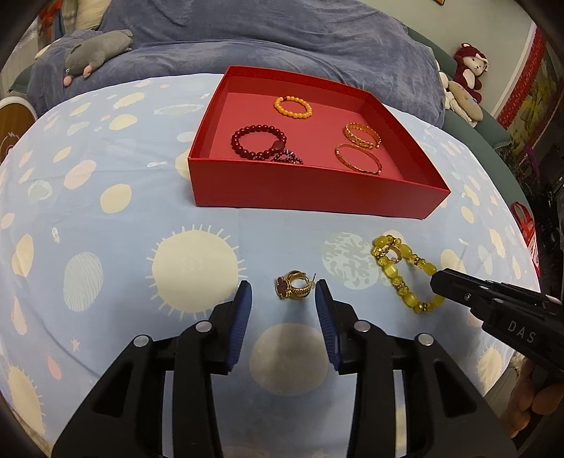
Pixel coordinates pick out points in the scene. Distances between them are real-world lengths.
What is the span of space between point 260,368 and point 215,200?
0.404ft

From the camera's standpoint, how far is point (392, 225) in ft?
0.65

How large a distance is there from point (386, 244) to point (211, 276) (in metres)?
0.15

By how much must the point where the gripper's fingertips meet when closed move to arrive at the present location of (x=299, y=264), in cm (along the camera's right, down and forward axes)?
(1.3, -0.9, 2.5)

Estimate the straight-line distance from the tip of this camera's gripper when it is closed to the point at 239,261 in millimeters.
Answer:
36

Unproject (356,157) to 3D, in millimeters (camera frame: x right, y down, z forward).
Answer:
(92, -89, 249)

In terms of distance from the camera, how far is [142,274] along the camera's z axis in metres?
0.12

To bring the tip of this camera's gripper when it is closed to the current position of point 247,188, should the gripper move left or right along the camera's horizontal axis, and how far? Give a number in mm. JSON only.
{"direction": "left", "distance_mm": 25}

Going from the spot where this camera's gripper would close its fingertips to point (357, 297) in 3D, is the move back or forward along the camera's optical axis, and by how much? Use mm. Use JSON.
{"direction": "forward", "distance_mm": 18}

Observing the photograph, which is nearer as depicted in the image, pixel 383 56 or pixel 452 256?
pixel 452 256

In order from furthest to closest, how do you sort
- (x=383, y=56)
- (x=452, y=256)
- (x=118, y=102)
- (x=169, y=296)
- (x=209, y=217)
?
(x=383, y=56) → (x=118, y=102) → (x=452, y=256) → (x=209, y=217) → (x=169, y=296)

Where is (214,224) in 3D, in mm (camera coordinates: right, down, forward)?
(-52, -4, 159)

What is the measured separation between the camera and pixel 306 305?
5.46 inches

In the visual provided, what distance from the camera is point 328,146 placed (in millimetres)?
248

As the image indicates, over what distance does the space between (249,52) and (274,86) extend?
0.61m

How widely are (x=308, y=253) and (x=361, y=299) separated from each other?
0.05 meters

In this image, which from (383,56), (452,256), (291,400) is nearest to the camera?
(291,400)

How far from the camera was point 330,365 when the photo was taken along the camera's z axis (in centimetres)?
11.7

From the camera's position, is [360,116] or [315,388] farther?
[360,116]

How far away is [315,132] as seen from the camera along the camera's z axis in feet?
0.86

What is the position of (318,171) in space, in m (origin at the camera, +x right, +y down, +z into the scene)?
(0.025, -0.039, 0.144)

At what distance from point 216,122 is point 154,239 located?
0.15 metres

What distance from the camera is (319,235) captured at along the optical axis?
6.79 inches

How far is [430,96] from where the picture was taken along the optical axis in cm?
87.3

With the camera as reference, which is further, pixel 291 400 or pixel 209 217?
pixel 209 217

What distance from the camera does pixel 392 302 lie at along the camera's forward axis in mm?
150

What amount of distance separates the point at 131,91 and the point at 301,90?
322 mm
